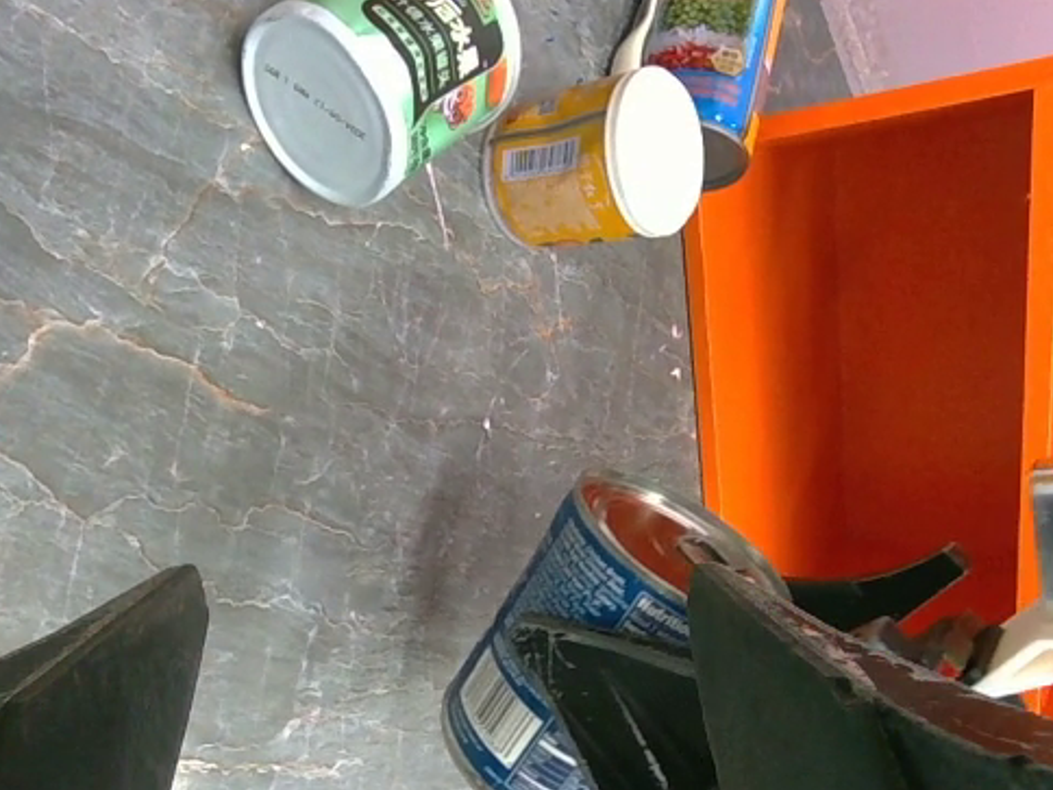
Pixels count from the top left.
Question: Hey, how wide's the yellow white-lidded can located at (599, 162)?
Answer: 6.1 cm

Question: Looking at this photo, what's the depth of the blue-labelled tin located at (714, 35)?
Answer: 41.7 cm

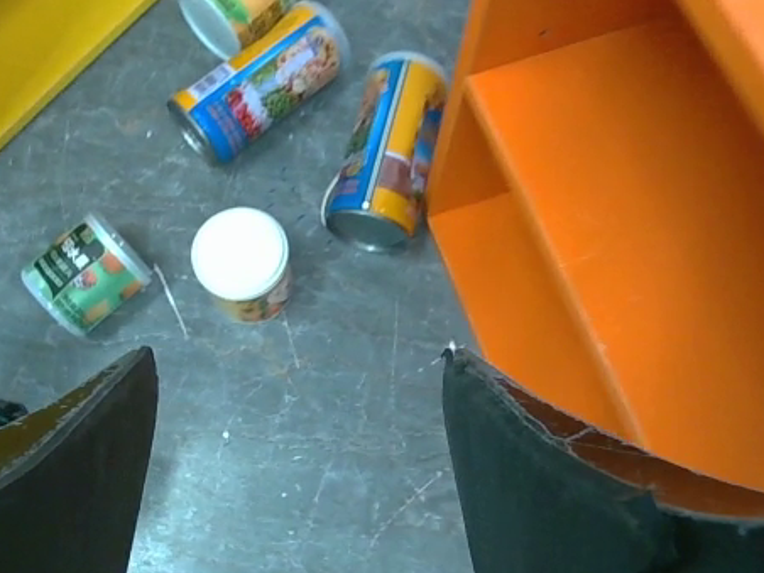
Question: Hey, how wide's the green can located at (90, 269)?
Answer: 7.2 cm

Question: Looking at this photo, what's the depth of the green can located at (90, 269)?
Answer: 46.4 cm

